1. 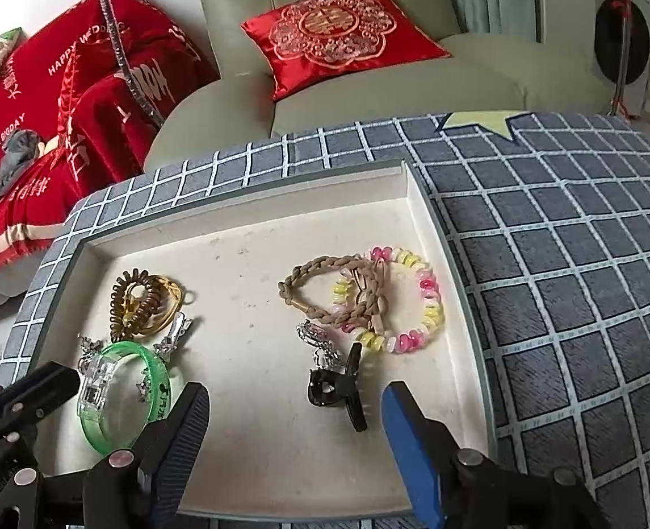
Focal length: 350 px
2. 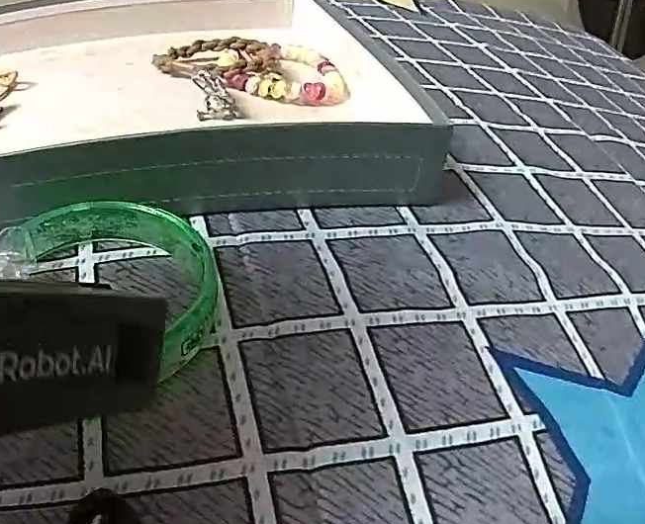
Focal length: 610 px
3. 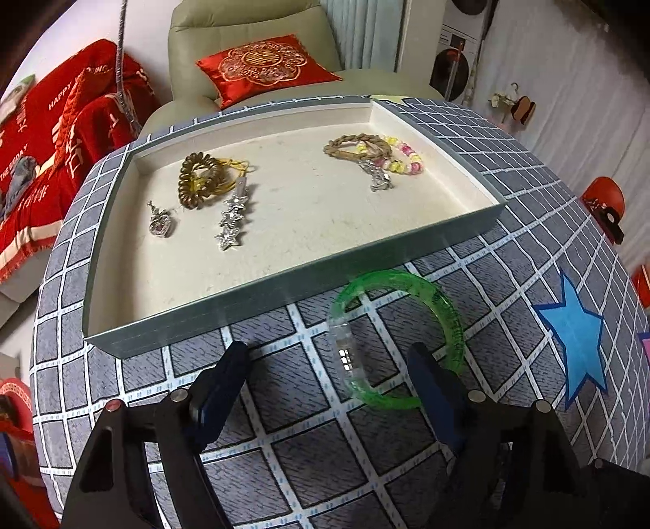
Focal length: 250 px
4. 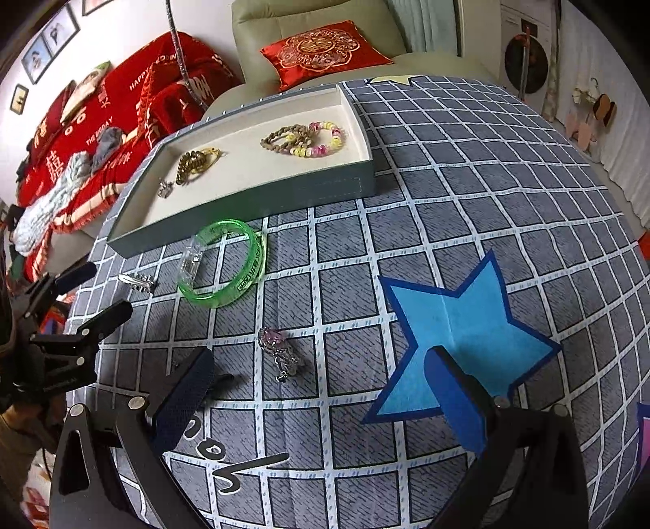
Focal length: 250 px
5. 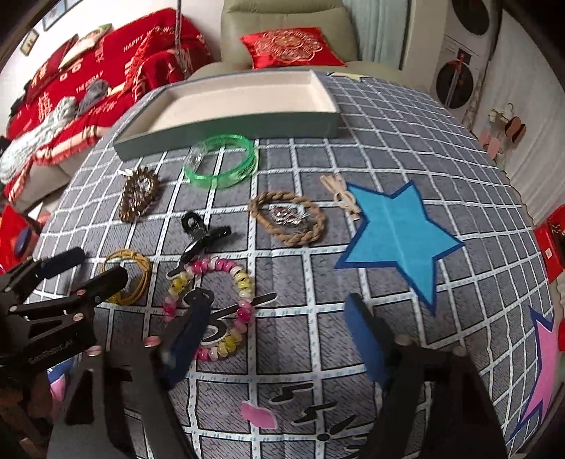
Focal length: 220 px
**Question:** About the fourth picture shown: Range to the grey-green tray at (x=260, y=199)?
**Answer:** approx. 0.184 m

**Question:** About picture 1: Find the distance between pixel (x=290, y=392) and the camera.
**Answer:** approx. 0.174 m

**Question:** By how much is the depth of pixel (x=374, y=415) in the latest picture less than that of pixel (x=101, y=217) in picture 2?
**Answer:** 0.100 m

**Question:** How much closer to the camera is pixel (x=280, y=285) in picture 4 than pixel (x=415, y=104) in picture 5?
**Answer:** 0.149 m

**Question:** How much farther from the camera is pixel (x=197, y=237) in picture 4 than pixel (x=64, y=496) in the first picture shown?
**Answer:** 0.143 m

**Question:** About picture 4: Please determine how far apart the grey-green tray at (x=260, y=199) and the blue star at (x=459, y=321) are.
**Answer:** approx. 0.164 m

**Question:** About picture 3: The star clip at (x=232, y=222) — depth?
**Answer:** approx. 0.158 m

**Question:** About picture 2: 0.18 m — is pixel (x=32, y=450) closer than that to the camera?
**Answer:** yes

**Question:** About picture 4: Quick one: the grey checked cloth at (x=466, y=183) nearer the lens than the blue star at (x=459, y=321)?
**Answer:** no

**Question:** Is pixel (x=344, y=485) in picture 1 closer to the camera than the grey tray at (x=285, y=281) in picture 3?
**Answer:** no

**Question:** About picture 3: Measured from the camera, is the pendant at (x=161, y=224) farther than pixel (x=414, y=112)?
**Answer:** no

